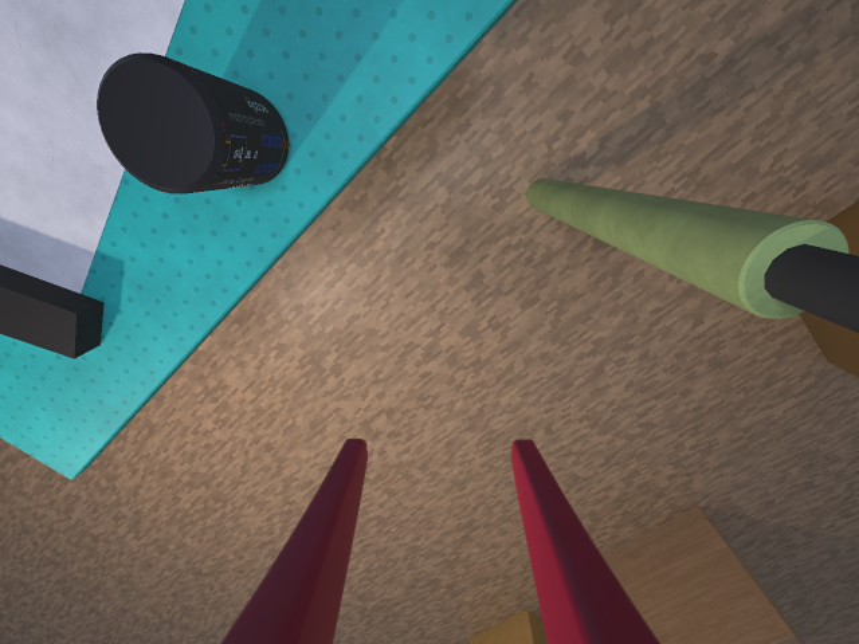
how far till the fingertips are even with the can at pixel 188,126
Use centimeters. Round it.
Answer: 16 cm
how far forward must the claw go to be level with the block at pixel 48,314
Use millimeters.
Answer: 238 mm
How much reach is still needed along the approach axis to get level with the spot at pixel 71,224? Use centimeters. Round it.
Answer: 27 cm
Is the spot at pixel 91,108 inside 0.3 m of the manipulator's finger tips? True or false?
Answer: false
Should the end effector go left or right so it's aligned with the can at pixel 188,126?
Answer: left
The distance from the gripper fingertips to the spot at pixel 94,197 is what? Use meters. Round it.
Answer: 0.41 m
